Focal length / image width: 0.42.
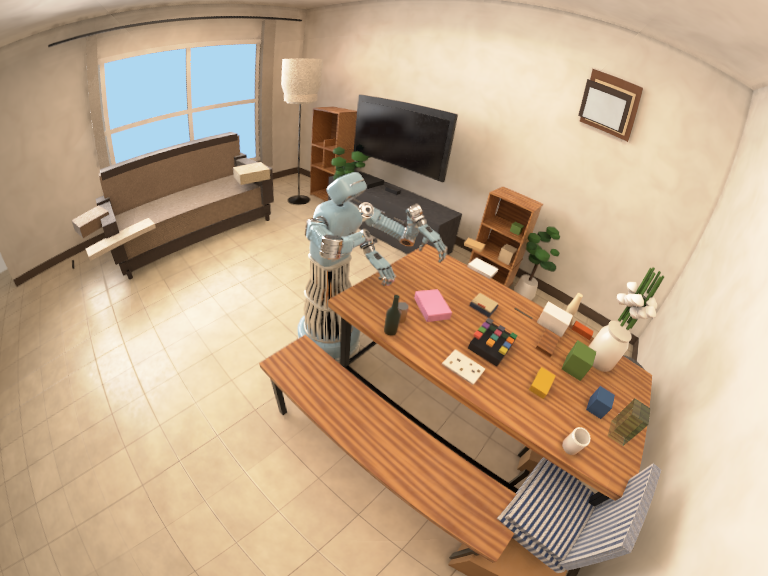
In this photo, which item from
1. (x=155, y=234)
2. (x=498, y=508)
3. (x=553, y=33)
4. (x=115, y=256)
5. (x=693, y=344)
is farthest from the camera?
(x=155, y=234)

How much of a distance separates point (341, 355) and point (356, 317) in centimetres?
43.8

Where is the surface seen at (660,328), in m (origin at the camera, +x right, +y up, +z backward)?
(2.601, -0.381, -2.229)

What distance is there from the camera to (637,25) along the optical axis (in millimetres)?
1409

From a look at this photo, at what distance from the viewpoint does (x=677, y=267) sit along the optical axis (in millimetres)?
2215

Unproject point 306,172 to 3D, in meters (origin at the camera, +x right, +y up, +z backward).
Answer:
(-1.369, 2.041, -5.333)

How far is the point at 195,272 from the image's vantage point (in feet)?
9.74

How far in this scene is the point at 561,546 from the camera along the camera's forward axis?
0.94 meters

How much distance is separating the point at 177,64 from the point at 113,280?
9.227 ft

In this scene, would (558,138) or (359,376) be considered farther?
(558,138)

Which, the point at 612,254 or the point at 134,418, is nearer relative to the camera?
the point at 134,418

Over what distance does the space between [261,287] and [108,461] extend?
205.2cm

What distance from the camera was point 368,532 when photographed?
55.65 inches

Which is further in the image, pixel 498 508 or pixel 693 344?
pixel 693 344

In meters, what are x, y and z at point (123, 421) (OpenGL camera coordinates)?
(-1.831, -0.938, -1.604)

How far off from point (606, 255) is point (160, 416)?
4.12m

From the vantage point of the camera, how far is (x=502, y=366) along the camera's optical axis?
1.49 m

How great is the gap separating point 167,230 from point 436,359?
3147 mm

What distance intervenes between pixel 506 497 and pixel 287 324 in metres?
2.07

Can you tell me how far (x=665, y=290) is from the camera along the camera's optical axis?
93.67 inches

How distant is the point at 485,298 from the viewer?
1.84 m

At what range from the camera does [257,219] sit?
3960 mm

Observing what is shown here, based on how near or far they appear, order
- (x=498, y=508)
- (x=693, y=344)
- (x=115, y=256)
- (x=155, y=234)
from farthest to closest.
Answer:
1. (x=155, y=234)
2. (x=115, y=256)
3. (x=693, y=344)
4. (x=498, y=508)
